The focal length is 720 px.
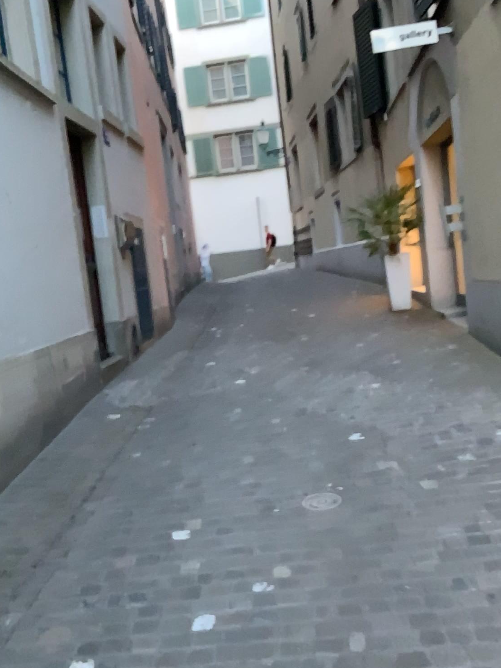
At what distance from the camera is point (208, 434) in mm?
4686

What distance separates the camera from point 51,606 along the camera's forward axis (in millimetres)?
2726

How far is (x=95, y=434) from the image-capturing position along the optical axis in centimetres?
489

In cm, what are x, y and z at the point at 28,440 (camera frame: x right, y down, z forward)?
(-136, 66, 446)

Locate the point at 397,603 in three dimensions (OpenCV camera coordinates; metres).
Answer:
(0.51, 0.93, 2.50)

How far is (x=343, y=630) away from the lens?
2.38 metres

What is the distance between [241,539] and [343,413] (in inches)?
71.8

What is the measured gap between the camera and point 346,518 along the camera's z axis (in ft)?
10.6

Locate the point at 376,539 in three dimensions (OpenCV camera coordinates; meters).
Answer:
(0.53, 0.85, 2.99)

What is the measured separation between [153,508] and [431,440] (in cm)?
162

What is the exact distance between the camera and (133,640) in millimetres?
2438

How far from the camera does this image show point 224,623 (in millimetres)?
2489

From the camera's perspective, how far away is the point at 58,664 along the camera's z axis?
92.6 inches

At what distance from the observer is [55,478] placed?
4.12 m
